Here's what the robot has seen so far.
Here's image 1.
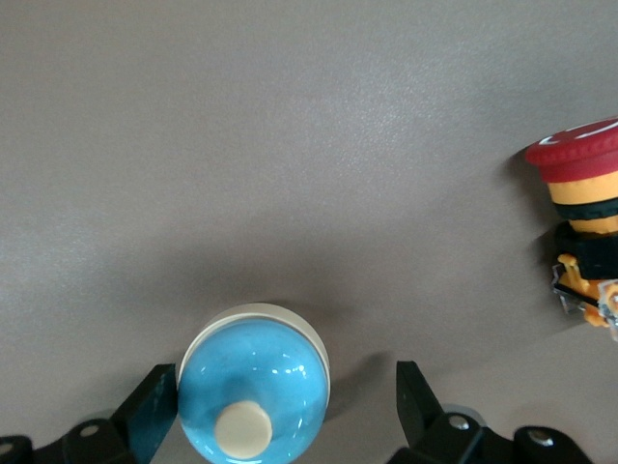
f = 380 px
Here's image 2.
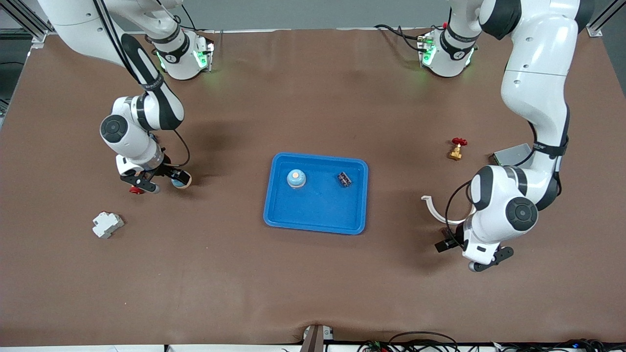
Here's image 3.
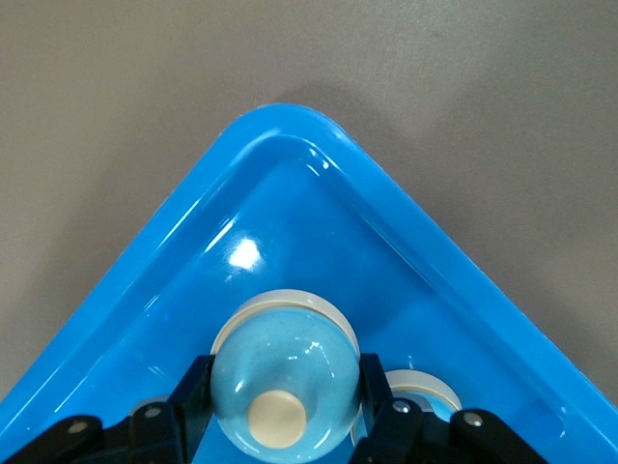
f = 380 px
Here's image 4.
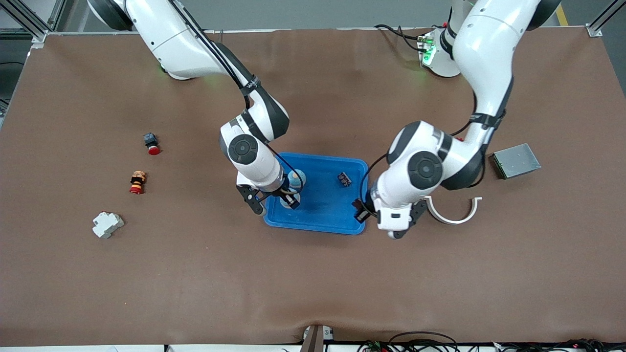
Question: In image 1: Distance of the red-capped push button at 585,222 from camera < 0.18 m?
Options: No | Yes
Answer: Yes

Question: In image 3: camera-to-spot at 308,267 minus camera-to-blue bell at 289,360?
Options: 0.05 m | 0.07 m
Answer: 0.07 m

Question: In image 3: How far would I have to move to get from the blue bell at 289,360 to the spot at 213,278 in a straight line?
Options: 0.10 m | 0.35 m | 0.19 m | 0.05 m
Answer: 0.10 m

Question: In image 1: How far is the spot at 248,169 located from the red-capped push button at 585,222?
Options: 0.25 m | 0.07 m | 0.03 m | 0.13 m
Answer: 0.13 m

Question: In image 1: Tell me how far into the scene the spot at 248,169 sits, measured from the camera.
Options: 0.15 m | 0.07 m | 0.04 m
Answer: 0.15 m

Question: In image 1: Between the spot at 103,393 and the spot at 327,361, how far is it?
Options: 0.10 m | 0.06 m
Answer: 0.10 m

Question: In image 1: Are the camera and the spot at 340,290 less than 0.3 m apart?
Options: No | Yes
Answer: Yes

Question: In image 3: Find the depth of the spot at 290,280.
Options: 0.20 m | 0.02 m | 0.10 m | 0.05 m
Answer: 0.20 m

